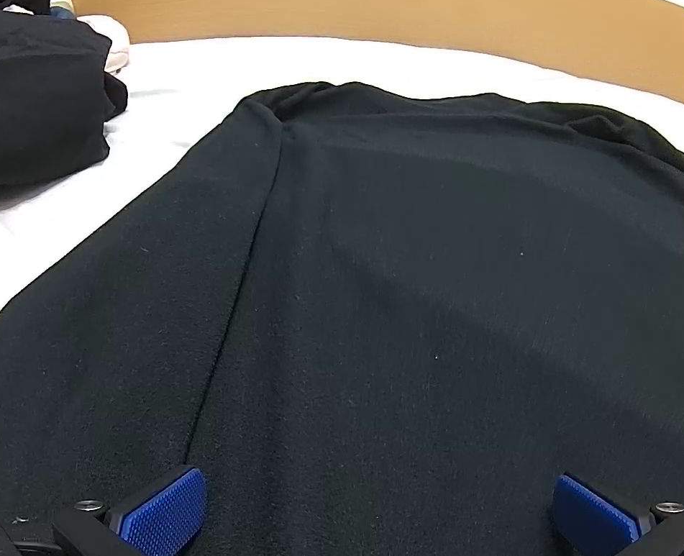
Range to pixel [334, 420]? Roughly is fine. About 7 inches.
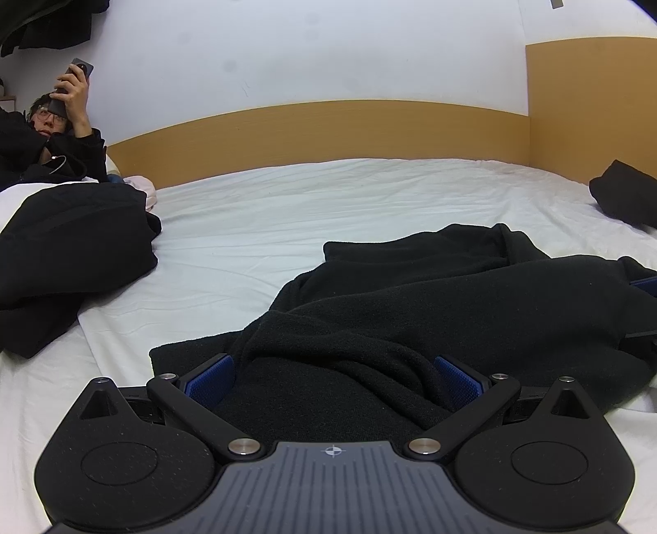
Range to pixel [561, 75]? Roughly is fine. About 26 inches.
